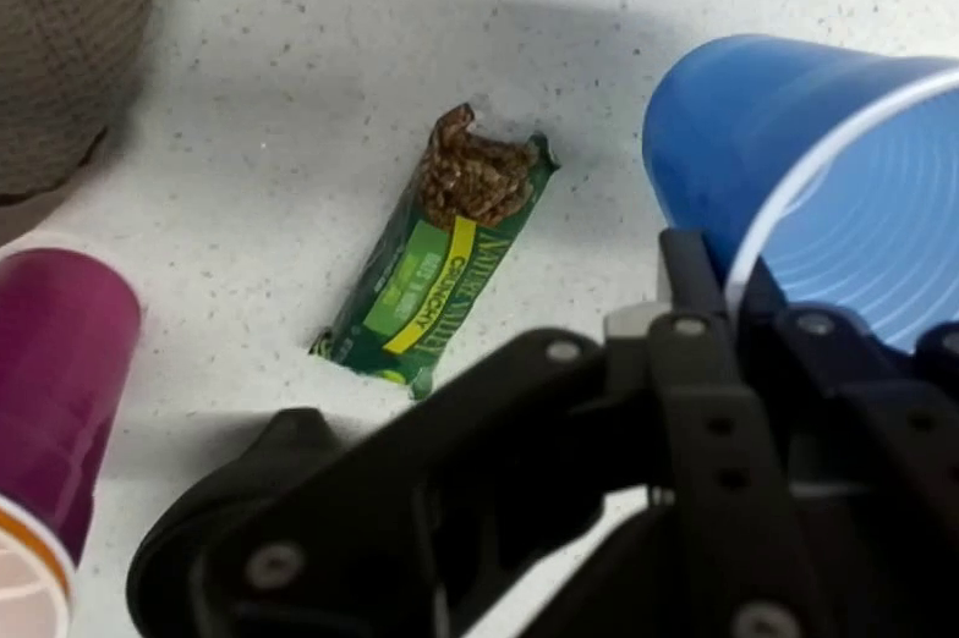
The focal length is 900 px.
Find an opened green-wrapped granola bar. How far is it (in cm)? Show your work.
Pixel: (436, 253)
Opposite edges: (388, 221), (492, 278)
Span in pixels = √((492 − 388)² + (278 − 221)²) = 119 px
Physical span ≈ 4.3 cm
Distance from the camera = focal length × physical span / span in pixels = 900 × 4.3 / 119 = 32.5 cm
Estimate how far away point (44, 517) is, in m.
0.242
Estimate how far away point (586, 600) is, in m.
0.085
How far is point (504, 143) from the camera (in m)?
0.306
